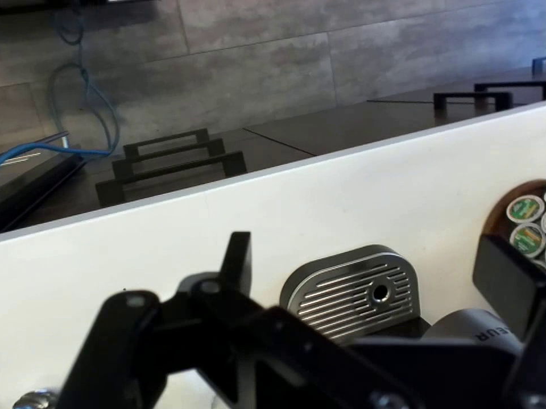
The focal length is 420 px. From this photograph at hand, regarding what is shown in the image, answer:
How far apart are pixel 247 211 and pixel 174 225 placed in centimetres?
9.5

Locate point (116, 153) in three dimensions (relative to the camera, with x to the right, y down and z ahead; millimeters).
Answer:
(-505, -165, 1366)

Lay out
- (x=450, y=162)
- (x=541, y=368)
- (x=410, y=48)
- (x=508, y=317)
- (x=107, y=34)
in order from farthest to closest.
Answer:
(x=410, y=48), (x=107, y=34), (x=450, y=162), (x=508, y=317), (x=541, y=368)

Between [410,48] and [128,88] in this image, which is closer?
[128,88]

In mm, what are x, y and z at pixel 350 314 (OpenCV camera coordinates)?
(110, 157, 590)

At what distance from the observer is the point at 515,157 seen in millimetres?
640

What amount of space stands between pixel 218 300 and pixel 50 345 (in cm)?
51.9

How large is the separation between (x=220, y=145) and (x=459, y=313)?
0.616 m

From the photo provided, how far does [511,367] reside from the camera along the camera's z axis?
0.266 ft

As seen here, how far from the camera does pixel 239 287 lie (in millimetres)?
126

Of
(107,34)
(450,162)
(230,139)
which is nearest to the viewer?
(450,162)

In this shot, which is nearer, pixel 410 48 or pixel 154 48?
pixel 154 48

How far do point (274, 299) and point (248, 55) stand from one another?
1.034 metres

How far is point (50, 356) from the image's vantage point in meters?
0.532

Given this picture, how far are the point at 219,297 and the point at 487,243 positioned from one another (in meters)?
0.099

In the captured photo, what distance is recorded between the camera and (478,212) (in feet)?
2.124

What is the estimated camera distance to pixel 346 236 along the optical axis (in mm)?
601

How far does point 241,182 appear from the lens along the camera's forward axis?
545 mm

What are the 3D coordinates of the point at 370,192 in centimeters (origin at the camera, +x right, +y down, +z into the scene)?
(14.0, -1.7, 59.4)

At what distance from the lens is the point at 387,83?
158.0 centimetres

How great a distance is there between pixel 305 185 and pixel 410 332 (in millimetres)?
263

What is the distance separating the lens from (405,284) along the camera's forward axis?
60.2 cm

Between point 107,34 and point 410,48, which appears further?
point 410,48
